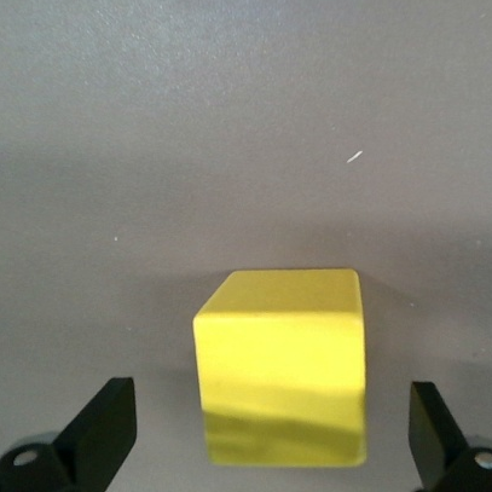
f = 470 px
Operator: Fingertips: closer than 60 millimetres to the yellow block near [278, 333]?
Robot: Yes
